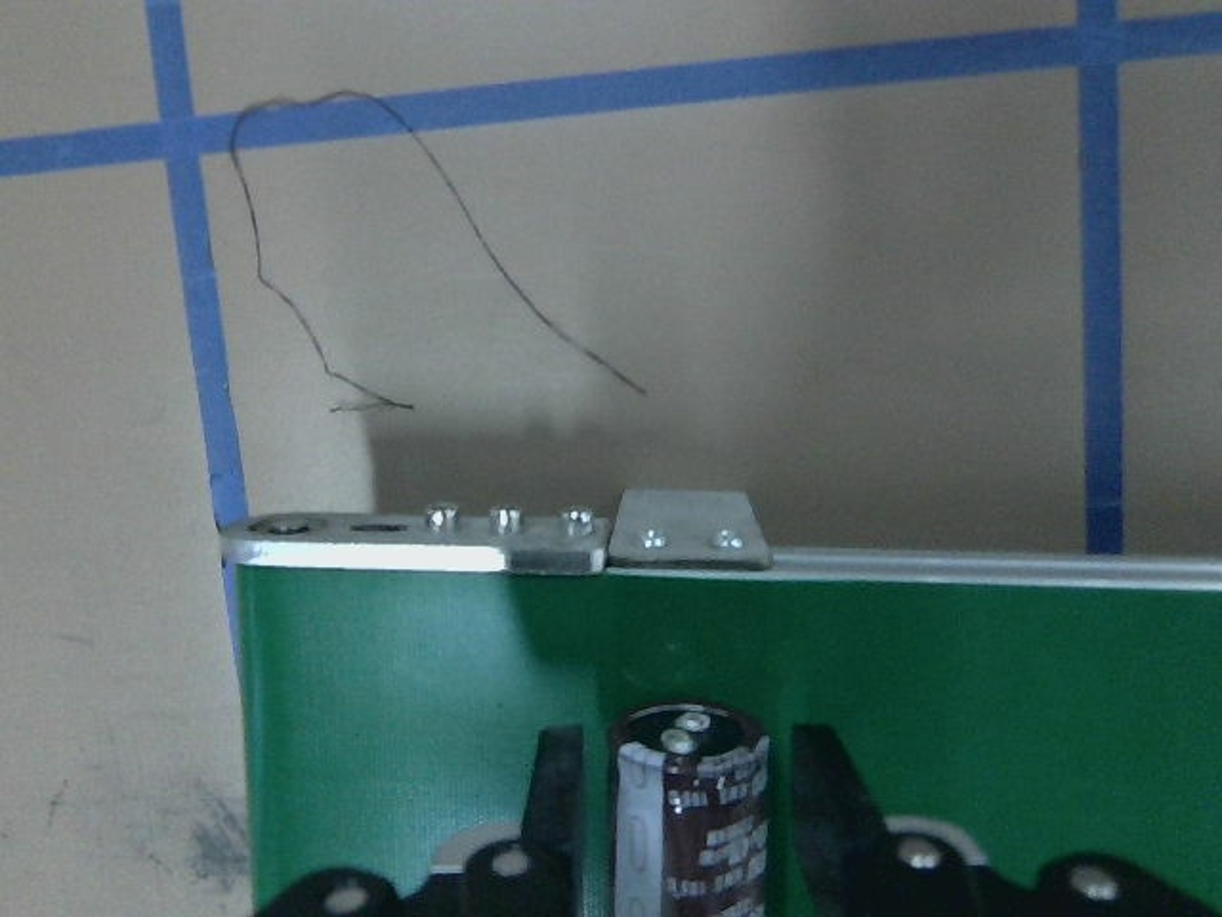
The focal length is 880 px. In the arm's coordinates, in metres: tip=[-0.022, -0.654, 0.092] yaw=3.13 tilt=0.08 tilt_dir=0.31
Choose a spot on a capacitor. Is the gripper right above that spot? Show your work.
Capacitor: pixel (692, 833)
Going straight down, the gripper lands at: (684, 778)
Gap right in the image ≈ 0.001 m
Gap up in the image ≈ -0.003 m
Image right, in the arm's axes = (cos(yaw), sin(yaw)) = (cos(3.13), sin(3.13)) = (-1.000, 0.012)
Image up, in the arm's axes = (-sin(yaw), cos(yaw)) = (-0.012, -1.000)
Move = gap right · image right + gap up · image up = 0.001 · (-1.000, 0.012) + (-0.003) · (-0.012, -1.000) = (-0.001, 0.003) m
New position = tip + move = (-0.022, -0.654) + (-0.001, 0.003) = (-0.023, -0.651) m
Length of the move = √((-0.001)² + 0.003²) = 0.003 m
Lined up (within 0.02 m)? 0.003 < 0.02, so yes
